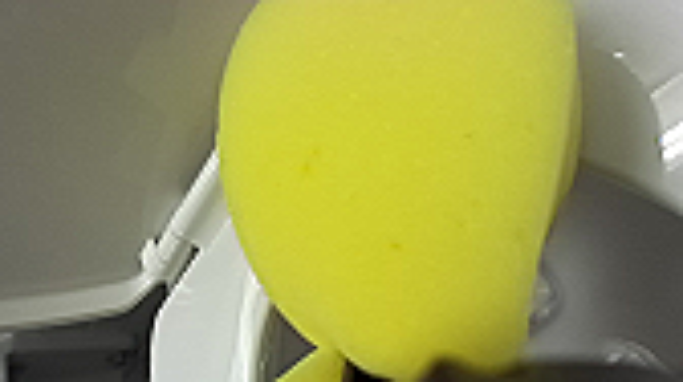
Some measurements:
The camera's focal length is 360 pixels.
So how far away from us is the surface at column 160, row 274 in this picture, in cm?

24.3 cm.

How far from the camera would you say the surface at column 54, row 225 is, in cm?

21.6 cm.

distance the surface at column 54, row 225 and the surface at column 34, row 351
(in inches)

25.9 in.

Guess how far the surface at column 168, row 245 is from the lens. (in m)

0.235 m.

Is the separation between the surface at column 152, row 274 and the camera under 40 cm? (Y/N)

Y.

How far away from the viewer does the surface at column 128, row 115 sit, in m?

0.201 m.

